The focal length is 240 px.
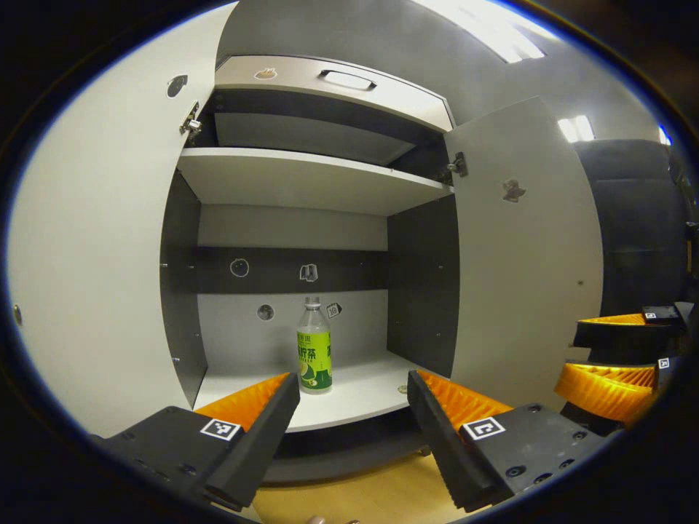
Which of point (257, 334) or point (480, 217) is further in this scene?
point (257, 334)

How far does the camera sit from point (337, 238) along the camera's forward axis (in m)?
0.583

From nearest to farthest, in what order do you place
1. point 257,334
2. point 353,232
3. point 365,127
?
point 365,127, point 257,334, point 353,232

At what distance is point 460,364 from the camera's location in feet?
1.209

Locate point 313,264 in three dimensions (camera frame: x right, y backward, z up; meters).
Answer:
(-0.087, -0.553, -0.007)

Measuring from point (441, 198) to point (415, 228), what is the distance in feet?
0.368

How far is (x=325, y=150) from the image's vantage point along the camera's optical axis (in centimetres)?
55.3

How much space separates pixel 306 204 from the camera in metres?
0.524

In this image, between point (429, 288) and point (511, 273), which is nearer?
point (511, 273)

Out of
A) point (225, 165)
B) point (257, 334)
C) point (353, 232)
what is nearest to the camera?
point (225, 165)

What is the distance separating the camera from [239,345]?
476mm

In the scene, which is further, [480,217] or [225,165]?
[480,217]

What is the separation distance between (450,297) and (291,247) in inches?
14.71

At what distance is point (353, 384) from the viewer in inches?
16.97

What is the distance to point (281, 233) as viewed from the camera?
0.530 metres

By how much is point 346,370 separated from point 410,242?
388 mm

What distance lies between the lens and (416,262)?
0.527 meters

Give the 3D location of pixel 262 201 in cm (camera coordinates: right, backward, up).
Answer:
(-19.7, -48.6, 15.7)

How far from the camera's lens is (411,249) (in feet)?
1.797

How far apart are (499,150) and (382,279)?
46.2 cm

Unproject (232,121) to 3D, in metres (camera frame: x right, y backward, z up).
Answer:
(-0.252, -0.367, 0.343)

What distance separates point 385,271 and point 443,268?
0.691 feet

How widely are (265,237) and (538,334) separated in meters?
0.573
